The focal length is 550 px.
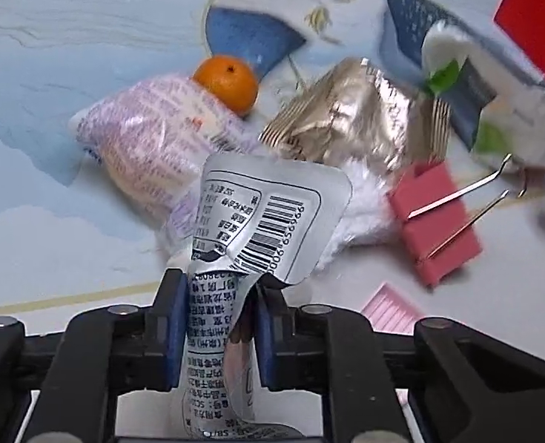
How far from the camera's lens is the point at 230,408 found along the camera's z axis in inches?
5.55

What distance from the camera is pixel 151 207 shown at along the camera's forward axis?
242 millimetres

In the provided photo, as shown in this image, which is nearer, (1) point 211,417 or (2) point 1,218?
(1) point 211,417

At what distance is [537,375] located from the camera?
8.0 cm

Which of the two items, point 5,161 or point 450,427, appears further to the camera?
point 5,161

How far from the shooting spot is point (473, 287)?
27.6 centimetres

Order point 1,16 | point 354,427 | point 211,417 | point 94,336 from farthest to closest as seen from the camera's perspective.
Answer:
1. point 1,16
2. point 211,417
3. point 94,336
4. point 354,427

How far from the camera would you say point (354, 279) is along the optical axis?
0.262m

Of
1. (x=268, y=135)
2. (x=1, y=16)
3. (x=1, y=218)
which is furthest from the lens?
(x=1, y=16)

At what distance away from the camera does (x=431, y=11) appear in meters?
0.450

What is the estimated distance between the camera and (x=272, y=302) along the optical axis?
0.402 ft

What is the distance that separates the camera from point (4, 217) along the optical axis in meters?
0.238

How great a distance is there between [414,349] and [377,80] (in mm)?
226

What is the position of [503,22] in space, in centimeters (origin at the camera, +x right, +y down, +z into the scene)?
(21.7, -17.6, 46.0)

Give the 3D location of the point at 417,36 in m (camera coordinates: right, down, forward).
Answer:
(0.118, -0.144, 0.416)

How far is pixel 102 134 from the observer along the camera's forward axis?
0.235 m

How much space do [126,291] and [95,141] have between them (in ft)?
0.222

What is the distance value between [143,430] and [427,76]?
0.281m

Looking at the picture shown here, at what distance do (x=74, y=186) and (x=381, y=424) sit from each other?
0.728 feet

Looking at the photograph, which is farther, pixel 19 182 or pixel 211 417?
pixel 19 182

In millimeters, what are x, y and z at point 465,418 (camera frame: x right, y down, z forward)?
(27, 28, 72)

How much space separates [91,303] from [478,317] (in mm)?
184

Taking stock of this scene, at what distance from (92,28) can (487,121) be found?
0.257 meters
